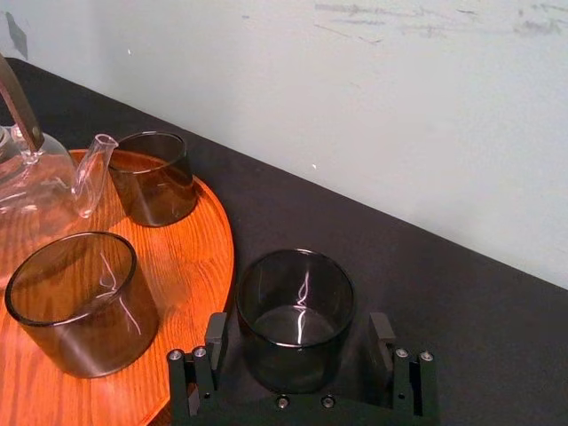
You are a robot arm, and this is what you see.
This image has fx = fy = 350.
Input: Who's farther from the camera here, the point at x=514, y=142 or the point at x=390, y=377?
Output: the point at x=514, y=142
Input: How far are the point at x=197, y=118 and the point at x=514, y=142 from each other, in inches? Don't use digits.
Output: fourteen inches
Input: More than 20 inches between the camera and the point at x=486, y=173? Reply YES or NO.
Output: NO
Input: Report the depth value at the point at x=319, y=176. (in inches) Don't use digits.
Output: fifteen inches
